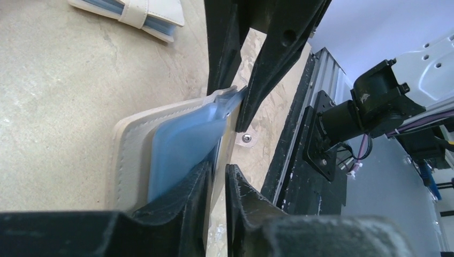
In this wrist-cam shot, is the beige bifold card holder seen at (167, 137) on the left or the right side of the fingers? Left.
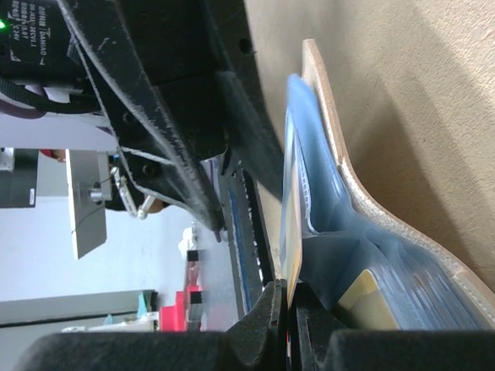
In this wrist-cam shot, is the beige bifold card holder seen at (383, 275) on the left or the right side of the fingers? Right.
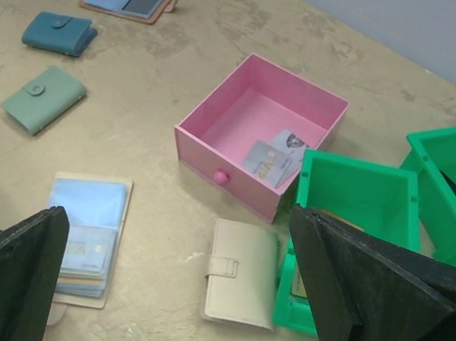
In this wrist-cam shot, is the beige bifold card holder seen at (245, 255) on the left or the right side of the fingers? Right.
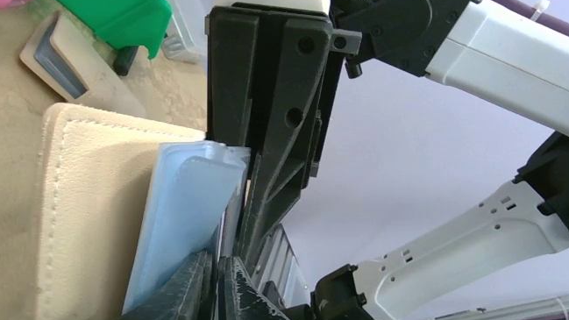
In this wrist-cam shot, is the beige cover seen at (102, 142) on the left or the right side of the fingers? Left.
